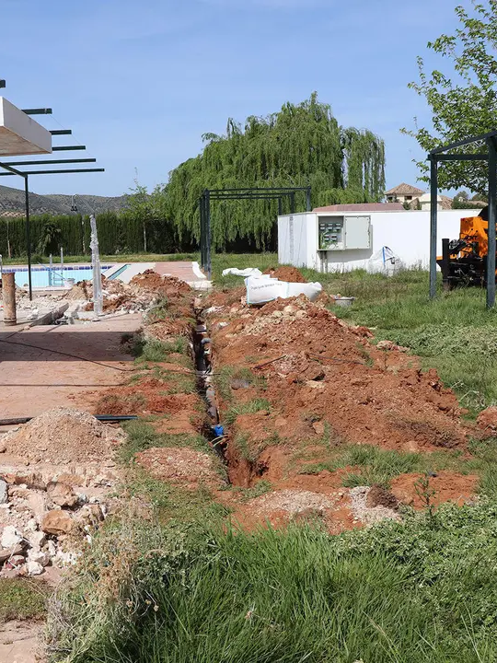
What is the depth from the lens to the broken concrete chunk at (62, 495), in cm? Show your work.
Edge pixels: (48, 497), (77, 497)
Actual span across the view ≈ 19.8 cm
Span in pixels = 77 - 48 = 29 px
Focal length ≈ 770 px
Distance = focal length × actual span / span in pixels = 770 × 19.8 / 29 = 525.7 cm
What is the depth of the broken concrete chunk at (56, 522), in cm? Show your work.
Edge pixels: (40, 524), (76, 524)
Actual span across the view ≈ 22.2 cm
Span in pixels = 76 - 40 = 36 px
Distance = focal length × actual span / span in pixels = 770 × 22.2 / 36 = 474.8 cm
